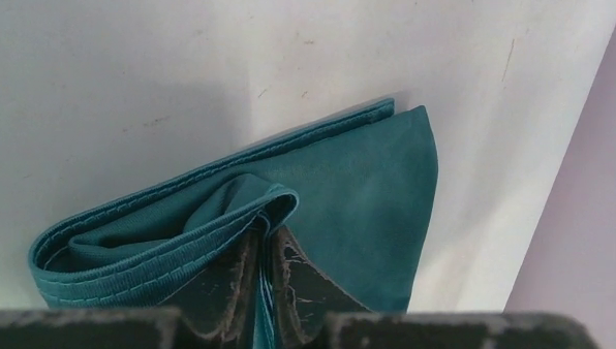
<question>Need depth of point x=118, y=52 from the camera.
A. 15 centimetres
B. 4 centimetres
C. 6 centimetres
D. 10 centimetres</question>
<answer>D. 10 centimetres</answer>
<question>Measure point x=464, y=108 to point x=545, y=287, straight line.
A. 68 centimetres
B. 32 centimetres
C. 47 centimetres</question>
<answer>C. 47 centimetres</answer>
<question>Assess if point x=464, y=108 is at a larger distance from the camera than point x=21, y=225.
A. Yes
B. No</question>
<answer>A. Yes</answer>
